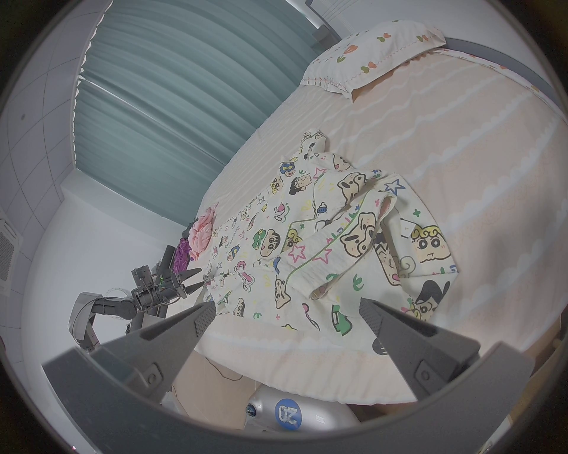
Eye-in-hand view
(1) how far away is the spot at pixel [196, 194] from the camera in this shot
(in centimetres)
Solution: 202.6 cm
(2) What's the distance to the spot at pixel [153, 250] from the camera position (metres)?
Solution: 2.150 m
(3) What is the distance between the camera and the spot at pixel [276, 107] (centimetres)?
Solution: 123.7 cm
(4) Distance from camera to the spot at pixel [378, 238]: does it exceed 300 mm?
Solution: no
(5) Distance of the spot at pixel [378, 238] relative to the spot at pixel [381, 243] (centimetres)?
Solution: 0.6 cm
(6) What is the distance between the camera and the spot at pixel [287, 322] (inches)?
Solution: 7.4 in
